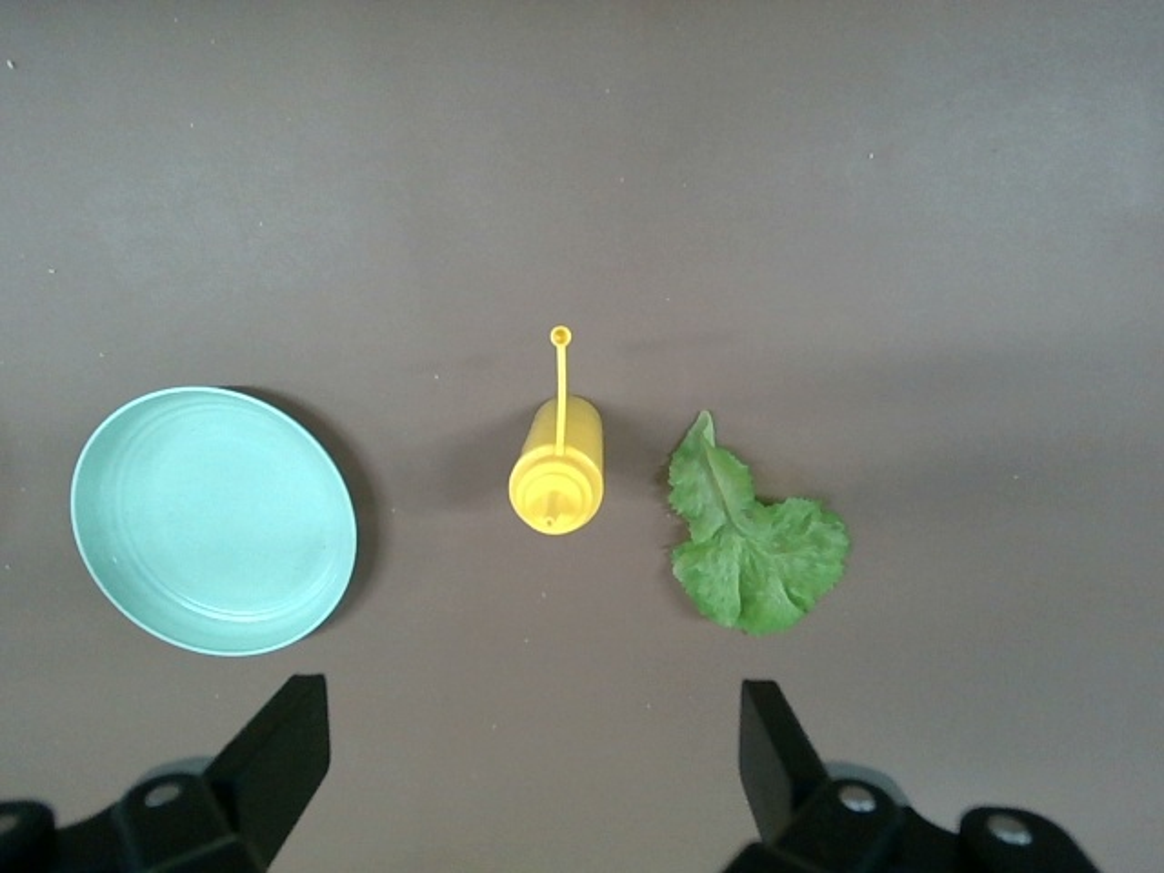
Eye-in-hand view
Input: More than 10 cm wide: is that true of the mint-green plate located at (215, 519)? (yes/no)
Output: Yes.
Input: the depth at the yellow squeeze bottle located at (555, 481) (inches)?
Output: About 13.4 in.
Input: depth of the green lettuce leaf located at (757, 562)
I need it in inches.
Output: About 19.6 in.
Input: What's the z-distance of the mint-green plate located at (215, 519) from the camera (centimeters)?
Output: About 50.3 cm.
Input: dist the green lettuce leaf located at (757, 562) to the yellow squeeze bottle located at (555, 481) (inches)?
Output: About 8.7 in.
